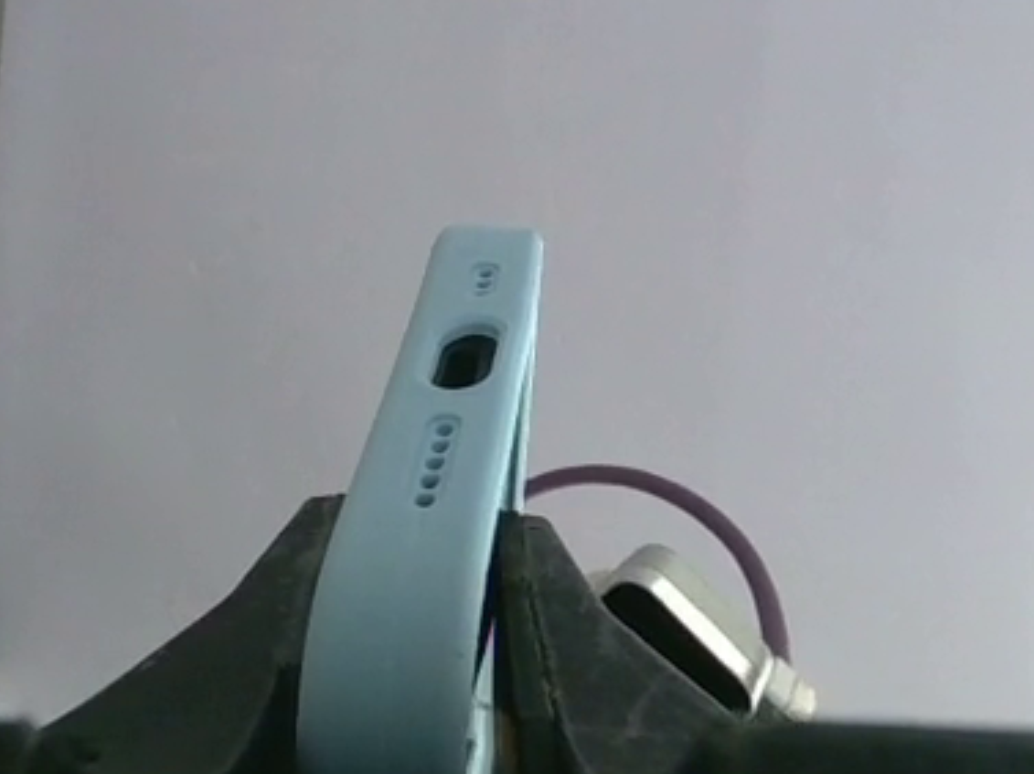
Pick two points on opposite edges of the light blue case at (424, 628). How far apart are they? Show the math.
True size ≈ 1.4 cm
Edges: (311, 621), (491, 633)
Size in the image = √((491 - 311)² + (633 - 621)²) = 180 px
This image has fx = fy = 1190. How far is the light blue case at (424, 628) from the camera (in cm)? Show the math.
Depth = focal length × true size / size in the image = 1190 × 1.4 / 180 = 9.3 cm
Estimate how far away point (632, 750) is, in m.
0.07
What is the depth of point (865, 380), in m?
0.79
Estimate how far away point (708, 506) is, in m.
0.80
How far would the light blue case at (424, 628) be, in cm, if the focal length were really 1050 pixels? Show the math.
Depth = focal length × true size / size in the image = 1050 × 1.4 / 180 = 8.2 cm
